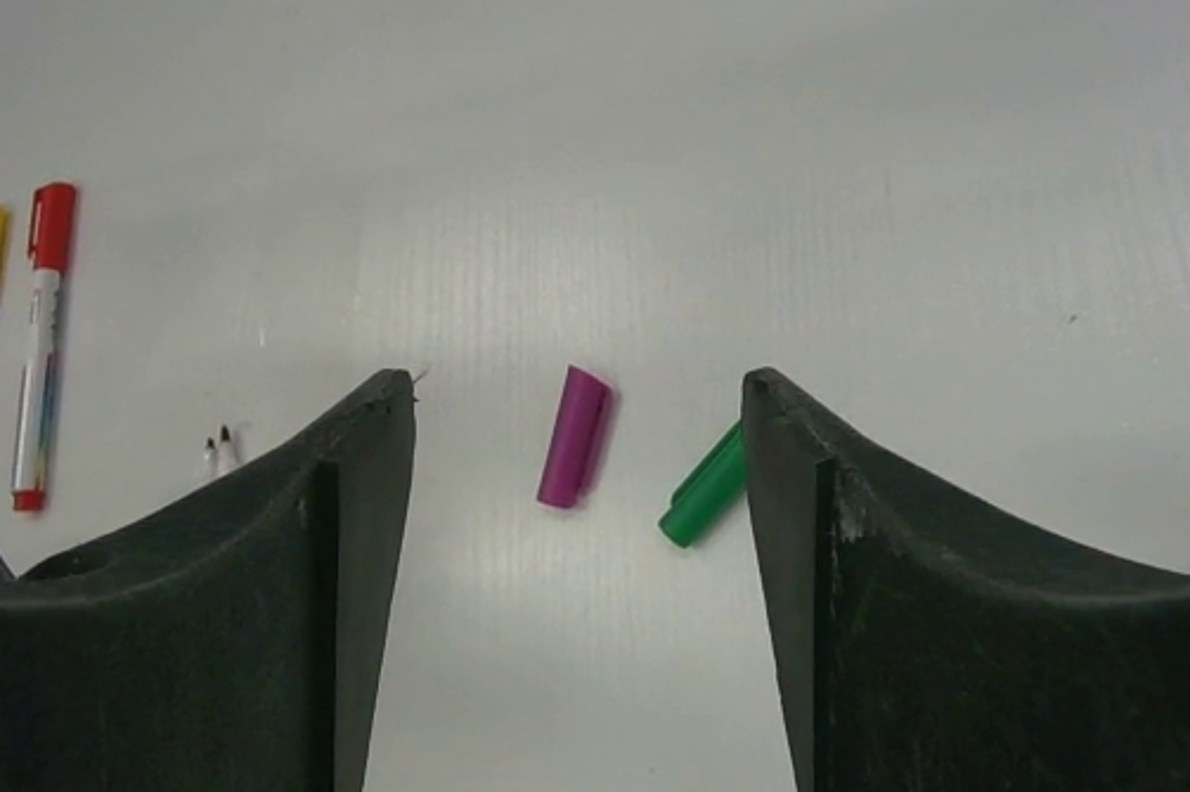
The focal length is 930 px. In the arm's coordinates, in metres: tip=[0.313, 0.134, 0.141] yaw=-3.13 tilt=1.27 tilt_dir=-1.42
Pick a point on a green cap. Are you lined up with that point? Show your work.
Green cap: pixel (718, 481)
Where the gripper would land, going straight down: (765, 488)
Error right in the image ~ -0.012 m
Error up in the image ~ 0.002 m
Image right, in the arm's axes = (cos(yaw), sin(yaw)) = (cos(-3.13), sin(-3.13)) = (-1.000, -0.012)
Image up, in the arm's axes = (-sin(yaw), cos(yaw)) = (0.012, -1.000)
Move = error right * image right + error up * image up = -0.012 * (-1.000, -0.012) + 0.002 * (0.012, -1.000) = (0.012, -0.002) m
Goal = tip + move = (0.313, 0.134) + (0.012, -0.002) = (0.325, 0.132) m
Length of the move = sqrt(0.012**2 + (-0.002)**2) = 0.012 m
Lined up (within 0.02 m)? 0.012 < 0.02, so yes
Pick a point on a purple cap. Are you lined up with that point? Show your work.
Purple cap: pixel (585, 396)
Where the gripper would land, going straight down: (765, 488)
Error right in the image ~ -0.050 m
Error up in the image ~ 0.030 m
Image right, in the arm's axes = (cos(yaw), sin(yaw)) = (cos(-3.13), sin(-3.13)) = (-1.000, -0.012)
Image up, in the arm's axes = (-sin(yaw), cos(yaw)) = (0.012, -1.000)
Move = error right * image right + error up * image up = -0.050 * (-1.000, -0.012) + 0.030 * (0.012, -1.000) = (0.050, -0.029) m
Goal = tip + move = (0.313, 0.134) + (0.050, -0.029) = (0.363, 0.105) m
Length of the move = sqrt(0.050**2 + (-0.029)**2) = 0.058 m
Lined up (within 0.02 m)? 0.058 >= 0.02, so no
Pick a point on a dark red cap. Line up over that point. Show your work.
Dark red cap: pixel (50, 242)
Where the gripper would land, going straight down: (765, 488)
Error right in the image ~ -0.295 m
Error up in the image ~ 0.119 m
Image right, in the arm's axes = (cos(yaw), sin(yaw)) = (cos(-3.13), sin(-3.13)) = (-1.000, -0.012)
Image up, in the arm's axes = (-sin(yaw), cos(yaw)) = (0.012, -1.000)
Move = error right * image right + error up * image up = -0.295 * (-1.000, -0.012) + 0.119 * (0.012, -1.000) = (0.296, -0.115) m
Goal = tip + move = (0.313, 0.134) + (0.296, -0.115) = (0.609, 0.019) m
Length of the move = sqrt(0.296**2 + (-0.115)**2) = 0.318 m
Lined up before the move (within 0.02 m)? 0.318 >= 0.02, so no
